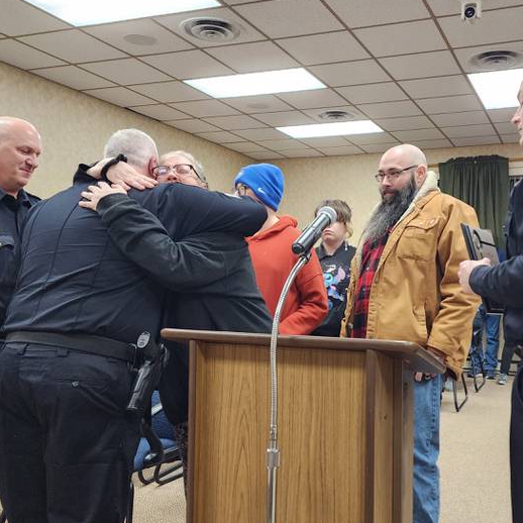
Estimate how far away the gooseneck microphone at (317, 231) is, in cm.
132.2
